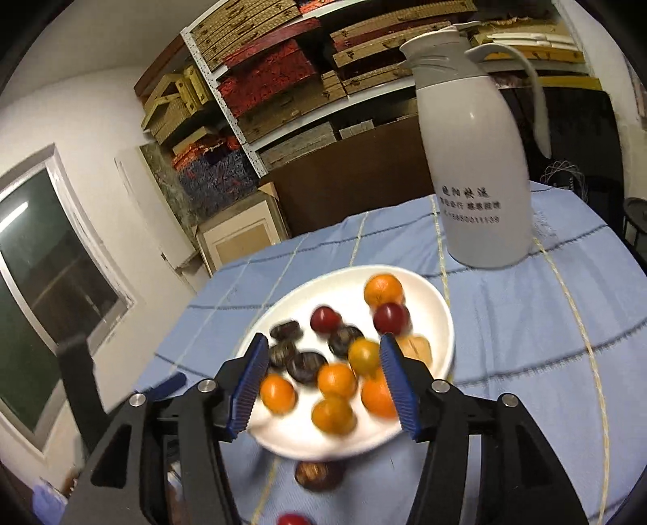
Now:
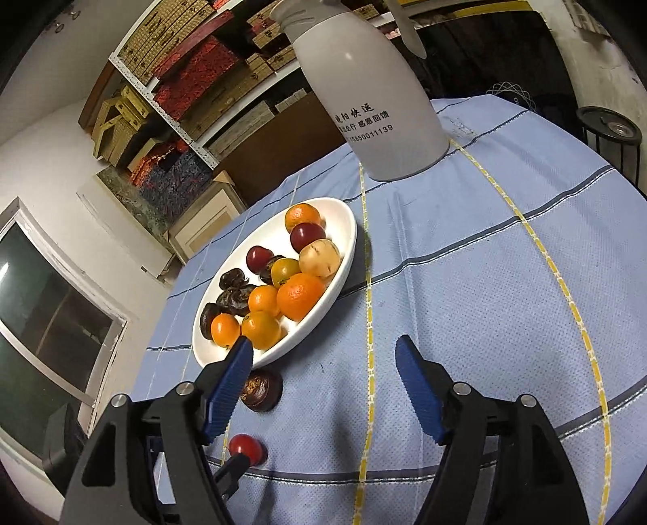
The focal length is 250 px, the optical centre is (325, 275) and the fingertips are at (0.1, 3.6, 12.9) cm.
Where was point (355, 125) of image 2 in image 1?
[463, 205]
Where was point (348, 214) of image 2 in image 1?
[441, 304]
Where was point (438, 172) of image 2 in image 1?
[523, 275]
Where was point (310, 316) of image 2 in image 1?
[400, 425]
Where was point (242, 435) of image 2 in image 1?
[294, 515]
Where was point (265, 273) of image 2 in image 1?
[336, 343]
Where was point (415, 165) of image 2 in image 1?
[501, 260]
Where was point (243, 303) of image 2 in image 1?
[307, 373]
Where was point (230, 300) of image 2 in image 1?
[288, 362]
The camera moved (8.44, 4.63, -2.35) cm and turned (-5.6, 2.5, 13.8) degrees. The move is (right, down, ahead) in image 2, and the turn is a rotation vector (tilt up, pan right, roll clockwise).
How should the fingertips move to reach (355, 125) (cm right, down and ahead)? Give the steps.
Same point in image 1: (463, 205)
Lens distortion: too large to triangulate
Depth by eye ≈ 26.8 cm
Right of the camera ≈ 3.8 cm
Down from the camera ≈ -18.6 cm
From the fingertips = (right, down, depth) − fingertips = (3.8, -18.6, 26.8) − (0.1, 3.6, 12.9) = (3.7, -22.2, 13.9) cm
Between the fingers? no
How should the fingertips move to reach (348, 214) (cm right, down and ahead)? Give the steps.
Same point in image 1: (441, 304)
Lens distortion: too large to triangulate
Depth by eye ≈ 25.3 cm
Right of the camera = (x − centre x) × depth ÷ focal length = (348 − 325) × 25.3 ÷ 250 = 2.3 cm
Down from the camera = (y − centre y) × depth ÷ focal length = (214 − 275) × 25.3 ÷ 250 = -6.2 cm
From the fingertips = (right, down, depth) − fingertips = (2.3, -6.2, 25.3) − (0.1, 3.6, 12.9) = (2.2, -9.8, 12.4) cm
Between the fingers? no
